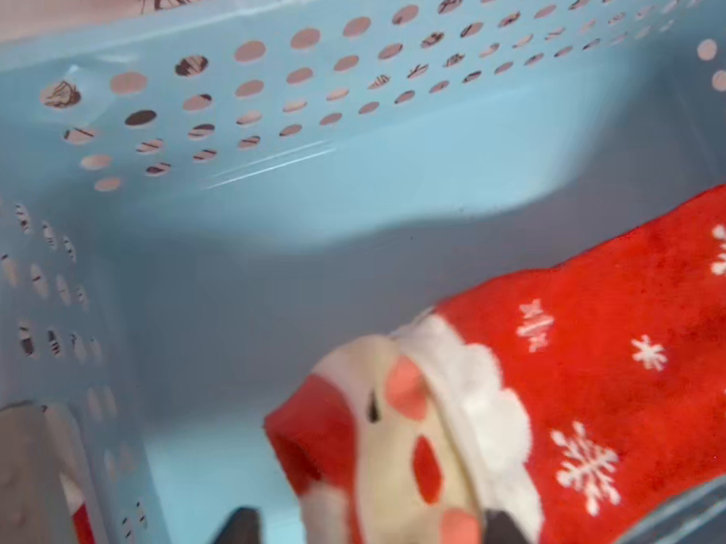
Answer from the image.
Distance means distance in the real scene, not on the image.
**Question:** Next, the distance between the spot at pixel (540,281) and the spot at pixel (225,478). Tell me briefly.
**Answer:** They're about 12.0 centimetres apart.

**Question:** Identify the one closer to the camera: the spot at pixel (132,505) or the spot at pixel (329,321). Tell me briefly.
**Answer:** The spot at pixel (132,505) is closest.

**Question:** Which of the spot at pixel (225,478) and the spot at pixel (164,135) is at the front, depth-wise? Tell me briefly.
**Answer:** The spot at pixel (164,135) is the nearer one.

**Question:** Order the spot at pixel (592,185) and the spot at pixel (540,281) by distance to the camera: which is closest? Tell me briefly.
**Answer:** Looks like the spot at pixel (540,281).

